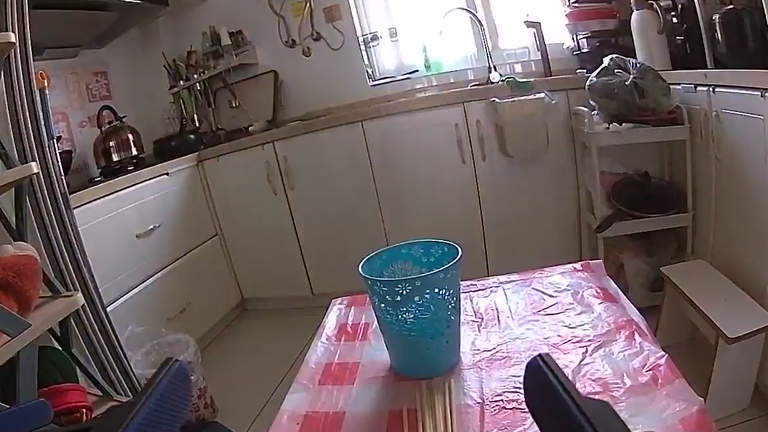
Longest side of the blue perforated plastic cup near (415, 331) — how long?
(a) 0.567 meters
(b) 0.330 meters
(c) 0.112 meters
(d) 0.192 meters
d
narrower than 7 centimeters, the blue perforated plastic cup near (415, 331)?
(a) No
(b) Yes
a
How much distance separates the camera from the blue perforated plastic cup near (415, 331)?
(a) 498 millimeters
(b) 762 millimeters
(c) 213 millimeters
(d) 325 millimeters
a
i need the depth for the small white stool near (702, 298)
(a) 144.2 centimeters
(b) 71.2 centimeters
b
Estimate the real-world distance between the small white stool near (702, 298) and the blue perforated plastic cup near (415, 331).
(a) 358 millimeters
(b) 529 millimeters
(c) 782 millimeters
c
